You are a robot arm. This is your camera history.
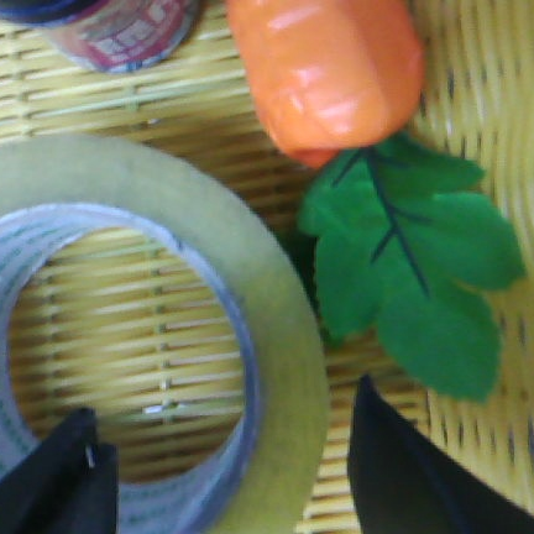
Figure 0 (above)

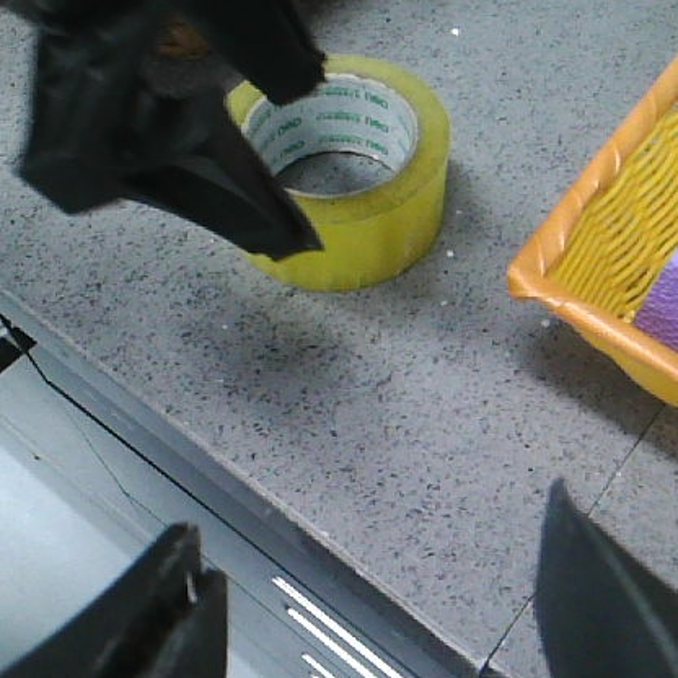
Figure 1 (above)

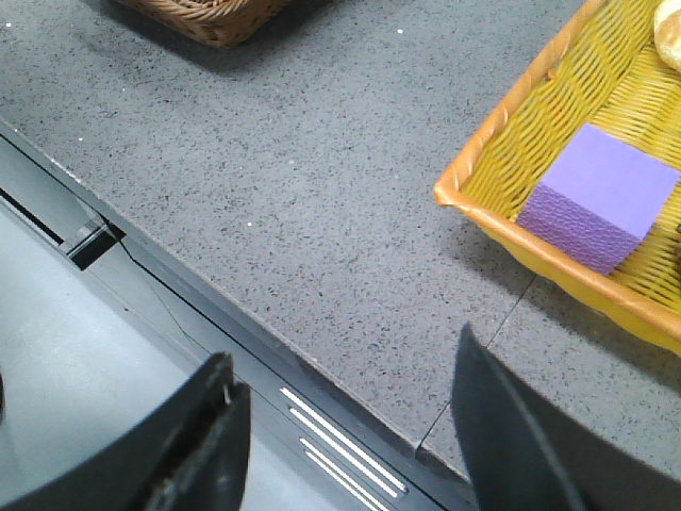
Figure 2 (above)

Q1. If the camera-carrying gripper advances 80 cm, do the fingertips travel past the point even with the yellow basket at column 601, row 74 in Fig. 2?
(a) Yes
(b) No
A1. a

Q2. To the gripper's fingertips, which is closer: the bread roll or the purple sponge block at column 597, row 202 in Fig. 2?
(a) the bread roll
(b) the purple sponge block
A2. b

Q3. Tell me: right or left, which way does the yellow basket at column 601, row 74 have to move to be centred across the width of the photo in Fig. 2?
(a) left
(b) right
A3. a

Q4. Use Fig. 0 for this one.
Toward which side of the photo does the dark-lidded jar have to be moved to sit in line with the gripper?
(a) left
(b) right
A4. b

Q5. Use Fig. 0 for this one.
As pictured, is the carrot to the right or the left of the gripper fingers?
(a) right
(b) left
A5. a

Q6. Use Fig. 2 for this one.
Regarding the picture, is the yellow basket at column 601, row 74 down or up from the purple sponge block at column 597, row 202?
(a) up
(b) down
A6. a

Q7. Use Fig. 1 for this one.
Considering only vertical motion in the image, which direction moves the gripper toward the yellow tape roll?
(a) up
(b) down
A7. a

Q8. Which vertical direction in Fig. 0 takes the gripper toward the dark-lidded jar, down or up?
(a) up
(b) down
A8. a

